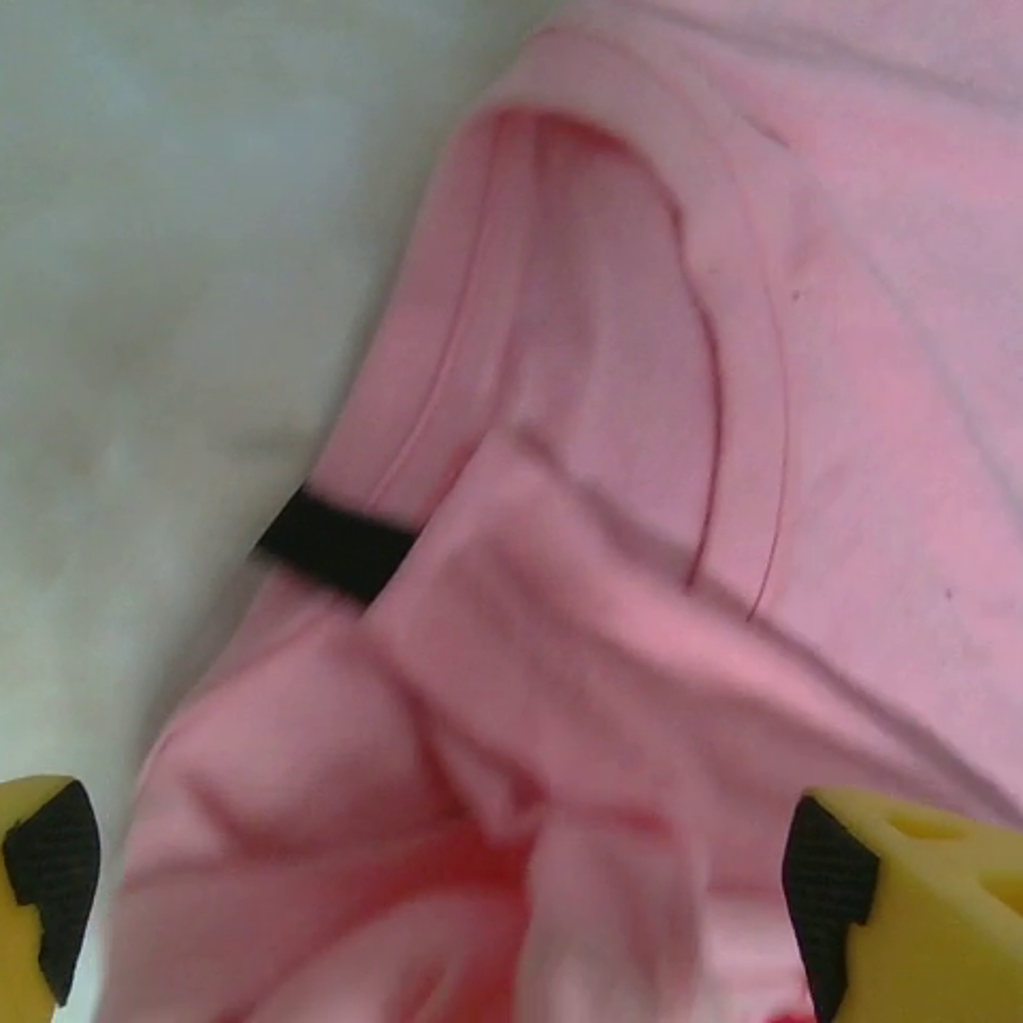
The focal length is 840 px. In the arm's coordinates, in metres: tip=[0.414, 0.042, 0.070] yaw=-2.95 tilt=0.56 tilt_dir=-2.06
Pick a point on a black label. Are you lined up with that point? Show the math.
Black label: at (331, 544)
Going straight down, the gripper lands at: (324, 708)
Offset right in the picture: about 0.001 m
Offset up in the picture: about 0.028 m
Picture right, in the arm's axes = (cos(yaw), sin(yaw)) = (cos(-2.95), sin(-2.95)) = (-0.982, -0.190)
Picture up, in the arm's axes = (-sin(yaw), cos(yaw)) = (0.190, -0.982)
Move = offset right * picture right + offset up * picture up = 0.001 * (-0.982, -0.190) + 0.028 * (0.190, -0.982) = (0.004, -0.028) m
Target = tip + move = (0.414, 0.042) + (0.004, -0.028) = (0.418, 0.014) m
Distance to move = sqrt(0.004^2 + (-0.028)^2) = 0.028 m
Lined up (within 0.02 m)? 0.028 >= 0.02, so no
